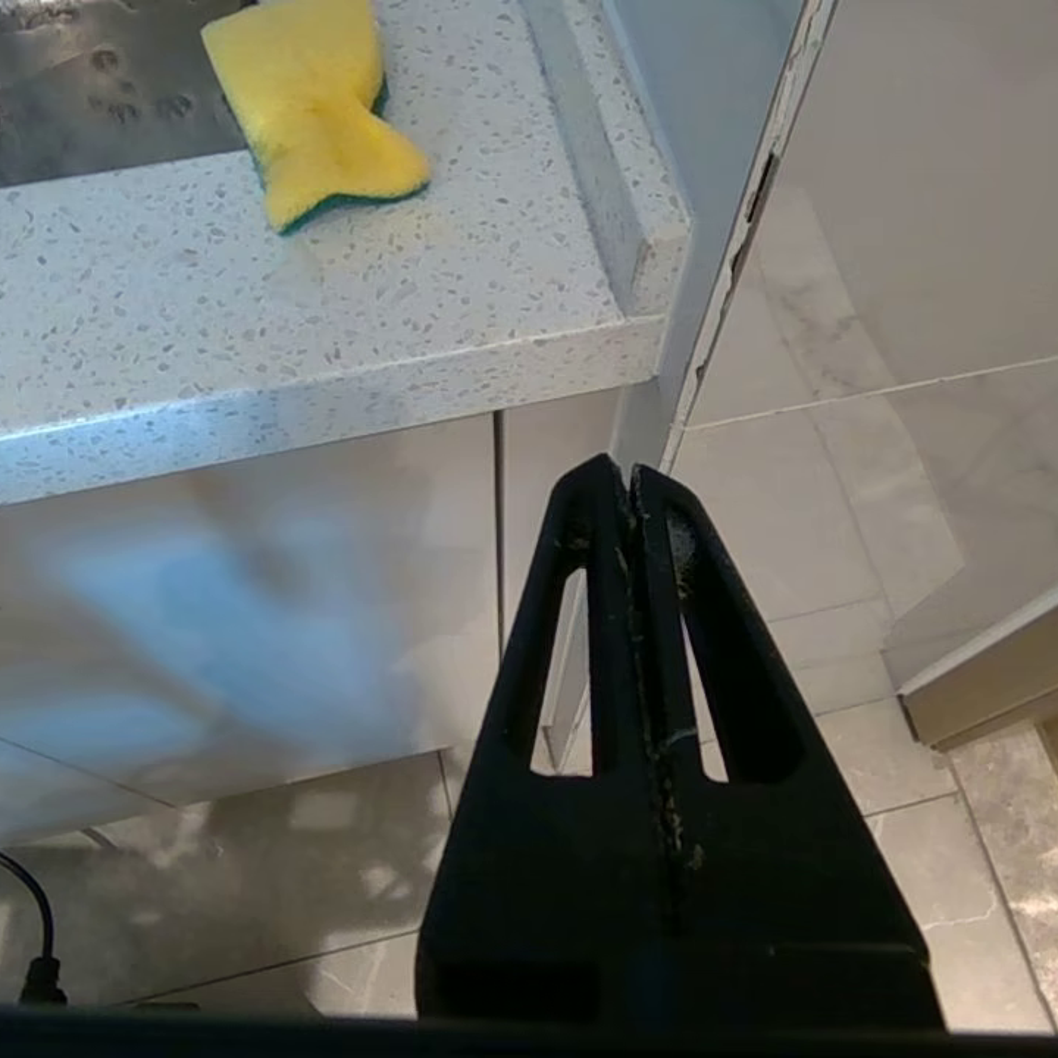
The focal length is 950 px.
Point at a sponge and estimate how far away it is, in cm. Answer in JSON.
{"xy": [291, 49], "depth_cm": 34.4}
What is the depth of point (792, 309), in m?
0.312
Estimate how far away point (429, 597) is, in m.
0.573
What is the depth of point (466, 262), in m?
0.323
